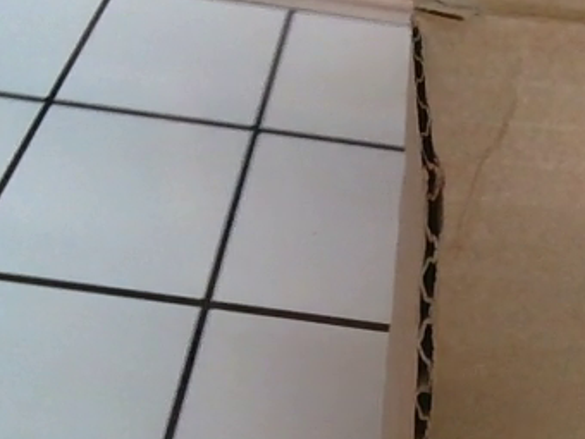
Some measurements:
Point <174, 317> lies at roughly 10.6 in from the camera.
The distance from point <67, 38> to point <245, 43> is 3.6 in.
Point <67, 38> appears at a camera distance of 14.9 in.
